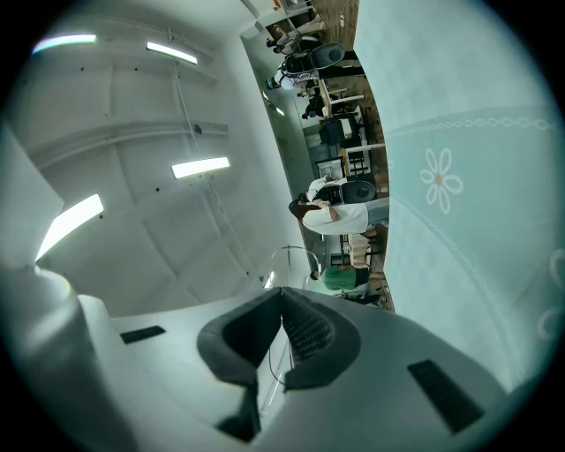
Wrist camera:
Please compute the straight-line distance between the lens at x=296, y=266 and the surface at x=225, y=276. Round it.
2.4 m
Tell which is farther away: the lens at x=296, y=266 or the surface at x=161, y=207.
Looks like the lens at x=296, y=266.
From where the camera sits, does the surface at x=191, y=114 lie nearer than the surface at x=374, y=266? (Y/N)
Y.
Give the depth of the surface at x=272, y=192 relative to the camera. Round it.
I'd say 3.6 m.
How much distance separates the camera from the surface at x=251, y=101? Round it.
Depth: 2.6 m.
